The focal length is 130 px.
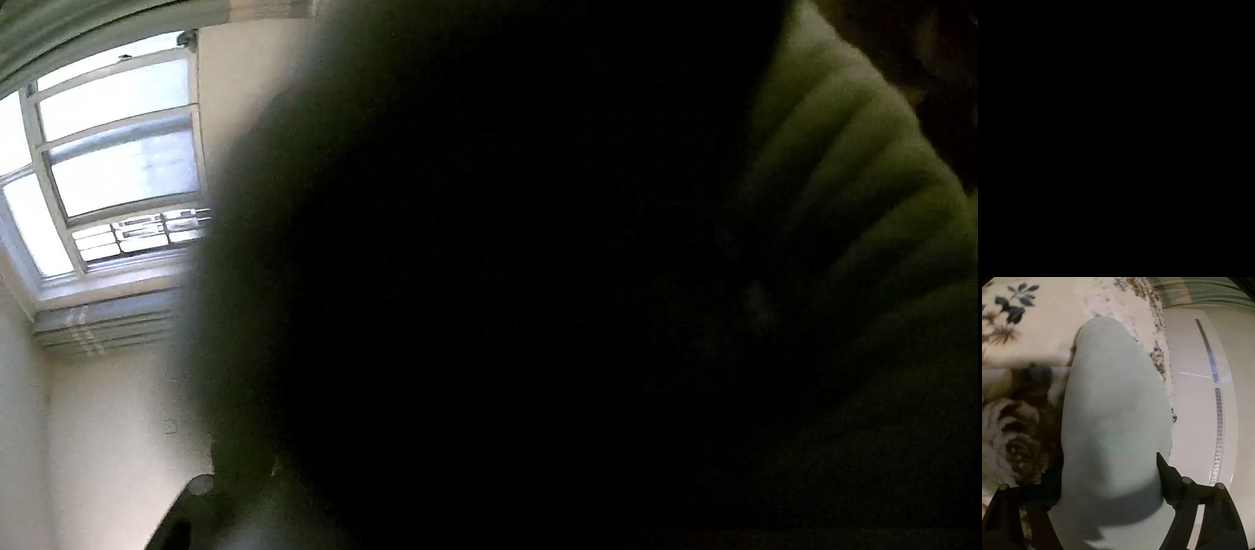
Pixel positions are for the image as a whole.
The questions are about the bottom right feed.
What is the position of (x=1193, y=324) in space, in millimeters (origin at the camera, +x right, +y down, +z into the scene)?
(668, -793, 796)

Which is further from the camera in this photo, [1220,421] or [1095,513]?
[1220,421]

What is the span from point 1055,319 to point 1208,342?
106.9 cm

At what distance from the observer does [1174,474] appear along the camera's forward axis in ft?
0.278

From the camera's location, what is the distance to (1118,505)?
2.61 inches

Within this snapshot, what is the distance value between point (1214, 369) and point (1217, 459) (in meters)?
0.593

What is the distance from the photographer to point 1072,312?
7.52 inches

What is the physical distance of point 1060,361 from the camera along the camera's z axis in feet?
0.572

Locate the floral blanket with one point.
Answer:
(994, 424)

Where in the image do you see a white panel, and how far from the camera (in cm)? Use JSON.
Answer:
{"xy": [1204, 413], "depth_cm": 66.9}

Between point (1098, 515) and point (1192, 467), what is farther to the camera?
point (1192, 467)

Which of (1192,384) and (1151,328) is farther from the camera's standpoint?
(1192,384)

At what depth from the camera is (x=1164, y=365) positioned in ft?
2.221

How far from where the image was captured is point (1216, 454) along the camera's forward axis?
58.1 centimetres

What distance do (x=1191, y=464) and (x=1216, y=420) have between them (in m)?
0.311

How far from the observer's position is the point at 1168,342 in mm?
860

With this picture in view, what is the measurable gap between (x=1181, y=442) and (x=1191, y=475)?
0.702 feet

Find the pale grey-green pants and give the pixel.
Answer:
(1116, 407)

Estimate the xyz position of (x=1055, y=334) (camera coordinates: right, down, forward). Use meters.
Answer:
(-0.101, -0.132, 0.167)

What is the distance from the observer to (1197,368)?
2.415 feet
